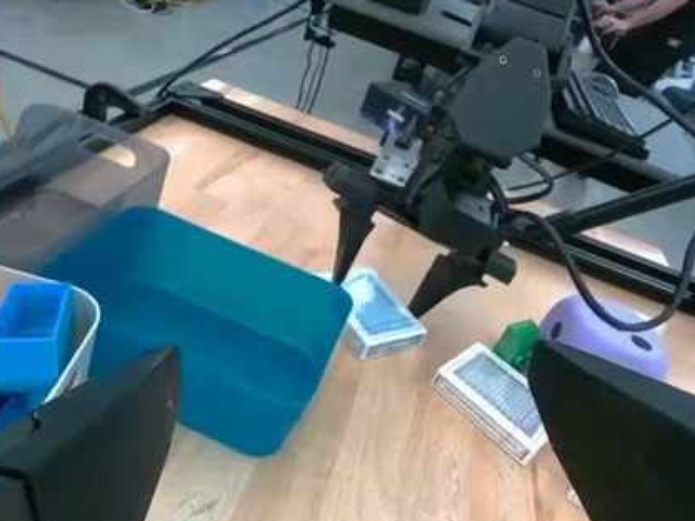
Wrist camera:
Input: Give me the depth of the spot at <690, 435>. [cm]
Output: 7 centimeters.
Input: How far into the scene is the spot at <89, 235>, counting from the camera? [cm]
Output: 35 centimeters.
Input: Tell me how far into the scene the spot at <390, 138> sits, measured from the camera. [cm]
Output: 81 centimeters.
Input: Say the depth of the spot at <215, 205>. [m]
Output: 0.56 meters.
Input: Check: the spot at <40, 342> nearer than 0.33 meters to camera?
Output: Yes.
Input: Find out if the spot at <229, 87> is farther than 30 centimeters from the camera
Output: Yes.
